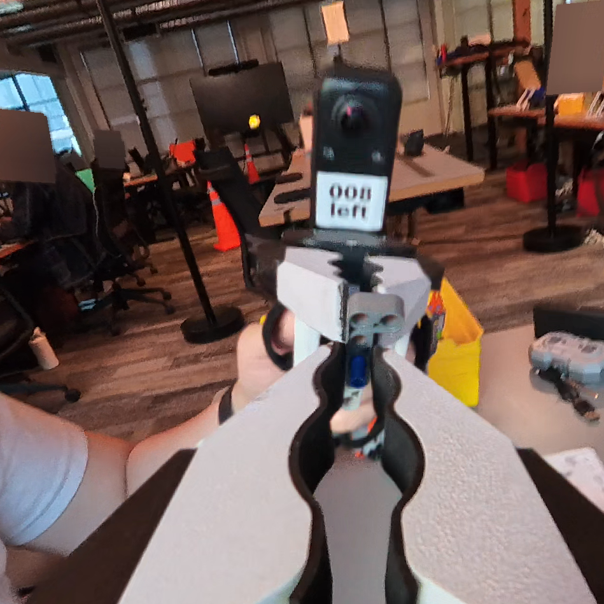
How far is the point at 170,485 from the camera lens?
86 millimetres

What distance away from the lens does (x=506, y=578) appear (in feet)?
0.20

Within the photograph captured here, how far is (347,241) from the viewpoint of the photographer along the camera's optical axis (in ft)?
0.91

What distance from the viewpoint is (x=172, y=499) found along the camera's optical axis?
0.08 metres

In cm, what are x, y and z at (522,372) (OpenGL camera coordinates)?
(30.0, -9.8, -65.0)

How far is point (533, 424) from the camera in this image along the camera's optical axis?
1.770 ft

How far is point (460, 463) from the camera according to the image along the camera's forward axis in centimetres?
8.4

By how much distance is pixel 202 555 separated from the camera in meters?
0.07

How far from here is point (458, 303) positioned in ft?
2.19

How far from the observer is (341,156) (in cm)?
29.1
